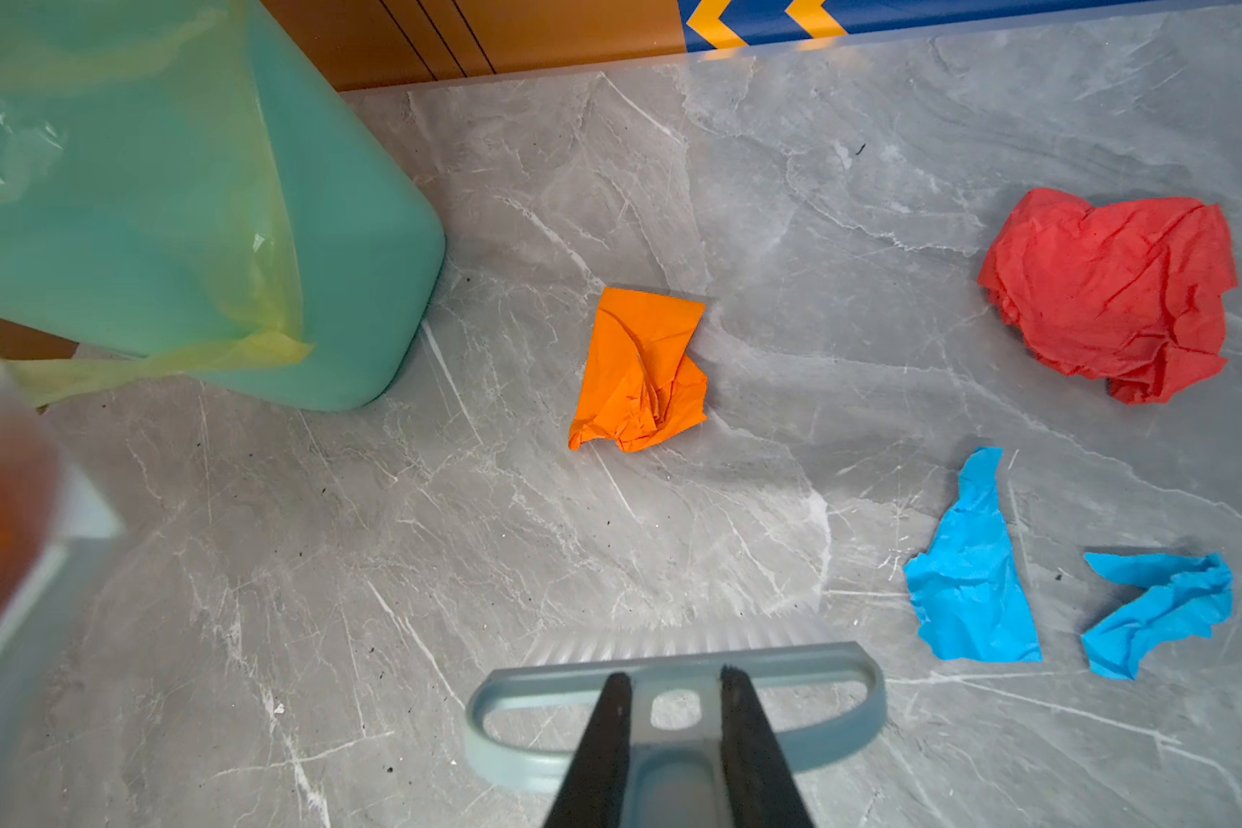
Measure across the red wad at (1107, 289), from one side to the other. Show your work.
True span: about 9.2 cm
Edge pixels: (1101, 378), (1113, 204)
Span in the image = sqrt((1113 - 1101)^2 + (378 - 204)^2) = 174 px
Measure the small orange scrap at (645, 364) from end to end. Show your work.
True span: about 10.1 cm
Edge pixels: (635, 451), (654, 293)
Span in the image = sqrt((654 - 635)^2 + (451 - 293)^2) = 159 px
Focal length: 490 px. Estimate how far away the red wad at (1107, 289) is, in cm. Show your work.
Depth = focal length * true span / span in the image = 490 * 9.2 / 174 = 25.9 cm
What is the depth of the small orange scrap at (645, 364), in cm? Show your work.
Depth = focal length * true span / span in the image = 490 * 10.1 / 159 = 31.1 cm
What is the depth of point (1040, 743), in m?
0.225
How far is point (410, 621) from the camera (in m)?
0.317
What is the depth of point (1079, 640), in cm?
23.3
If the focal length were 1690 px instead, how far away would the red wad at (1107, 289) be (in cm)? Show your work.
Depth = focal length * true span / span in the image = 1690 * 9.2 / 174 = 89.4 cm
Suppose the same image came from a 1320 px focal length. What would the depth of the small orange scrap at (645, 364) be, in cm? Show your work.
Depth = focal length * true span / span in the image = 1320 * 10.1 / 159 = 83.8 cm
